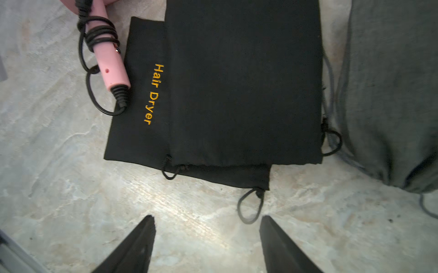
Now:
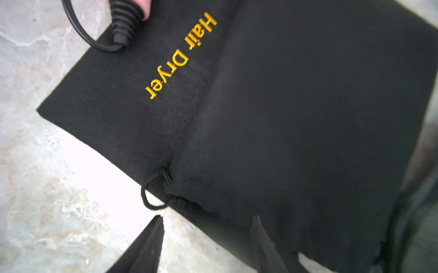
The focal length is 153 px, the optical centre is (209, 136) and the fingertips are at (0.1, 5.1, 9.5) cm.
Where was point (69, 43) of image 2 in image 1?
[104, 120]
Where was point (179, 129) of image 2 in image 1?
[167, 134]
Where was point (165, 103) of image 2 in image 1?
[157, 122]
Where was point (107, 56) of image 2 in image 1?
[121, 115]
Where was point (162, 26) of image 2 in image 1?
[139, 85]
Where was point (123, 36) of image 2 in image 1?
[123, 103]
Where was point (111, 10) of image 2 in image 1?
[113, 94]
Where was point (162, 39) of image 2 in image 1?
[141, 91]
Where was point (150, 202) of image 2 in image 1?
[169, 176]
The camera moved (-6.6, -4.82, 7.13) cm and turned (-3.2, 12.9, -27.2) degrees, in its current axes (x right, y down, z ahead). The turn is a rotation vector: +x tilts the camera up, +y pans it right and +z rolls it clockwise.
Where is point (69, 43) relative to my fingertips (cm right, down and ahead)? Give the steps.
Match in image 1: (104, 120)
Lens distortion: small
Without the rotation = (104, 120) rotated by (3.2, -12.9, 27.2) degrees = (69, 41)
Disparity in y = 41 − 43 = -2 px, too small to triangulate
Depth ≈ 12.3 cm
Right of the camera ≈ -11.2 cm
Down from the camera ≈ -7.0 cm
Offset = (right, down, depth) − fingertips = (-11.2, -7.0, 12.3) − (0.1, 5.1, 9.5) = (-11.3, -12.1, 2.8) cm
Would the fingertips close on that exact spot? no
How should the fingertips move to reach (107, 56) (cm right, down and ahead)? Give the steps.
Match in image 1: (121, 115)
Lens distortion: small
Without the rotation = (121, 115) rotated by (3.2, -12.9, 27.2) degrees = (93, 48)
Disparity in x = 93 − 107 = -14 px
Pixels from centre = 93 − 209 = -116 px
Depth = (focal length × move right − pixels from centre × move ahead) / disparity = (153 × (-6.6) − (-116) × 7.13) / (-14) = (-1009.8 − (-827.08)) / (-14) = -182.72 / (-14) = 13.1 cm
Right of the camera ≈ -8.7 cm
Down from the camera ≈ -6.4 cm
Offset = (right, down, depth) − fingertips = (-8.7, -6.4, 13.1) − (0.1, 5.1, 9.5) = (-8.8, -11.5, 3.6) cm
Would the fingertips close on that exact spot? no
